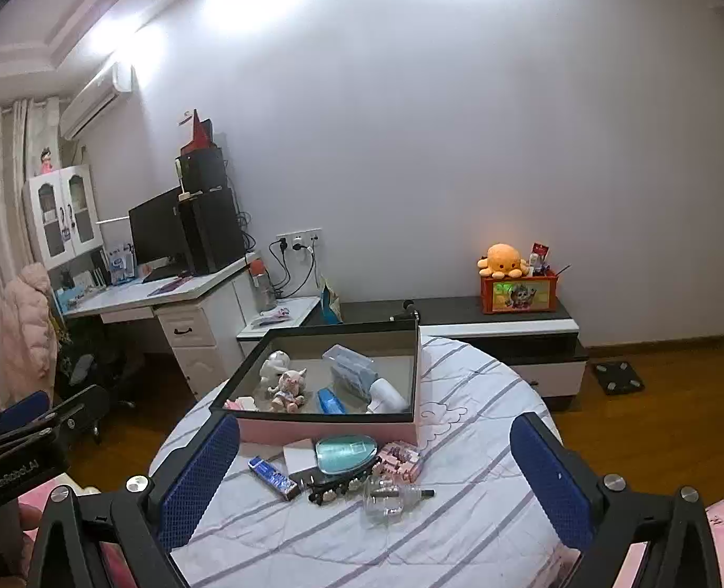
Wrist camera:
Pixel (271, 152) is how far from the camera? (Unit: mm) about 1455 mm
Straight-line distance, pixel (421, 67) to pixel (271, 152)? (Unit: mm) about 816 mm
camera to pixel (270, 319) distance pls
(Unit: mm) about 1476 mm
